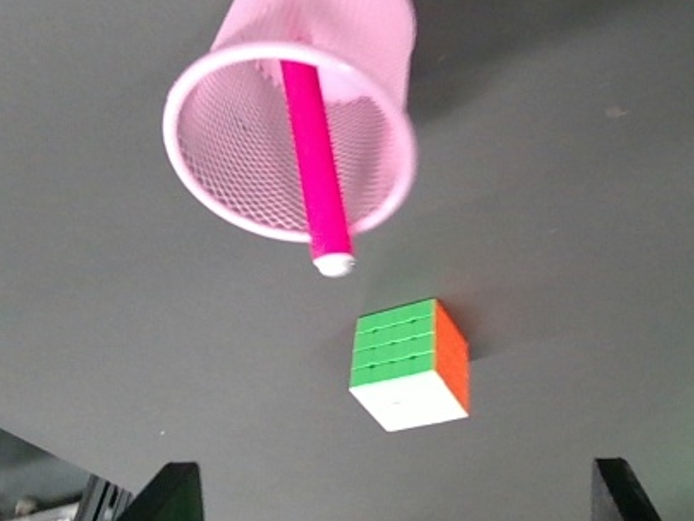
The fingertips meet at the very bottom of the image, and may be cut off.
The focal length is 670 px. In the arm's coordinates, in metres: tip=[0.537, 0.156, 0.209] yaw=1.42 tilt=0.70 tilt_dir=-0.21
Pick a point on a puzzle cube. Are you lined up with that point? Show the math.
Puzzle cube: at (411, 380)
Spot straight below the gripper: (434, 56)
Offset right in the image ≈ -0.018 m
Offset up in the image ≈ -0.194 m
Image right, in the arm's axes = (cos(yaw), sin(yaw)) = (cos(1.42), sin(1.42)) = (0.150, 0.989)
Image up, in the arm's axes = (-sin(yaw), cos(yaw)) = (-0.989, 0.150)
Move = offset right × image right + offset up × image up = -0.018 × (0.150, 0.989) + (-0.194) × (-0.989, 0.150) = (0.189, -0.047) m
Target = tip + move = (0.537, 0.156) + (0.189, -0.047) = (0.726, 0.109) m
Distance to move = √(0.189² + (-0.047)²) = 0.195 m
Lined up (within 0.02 m)? 0.195 ≥ 0.02, so no
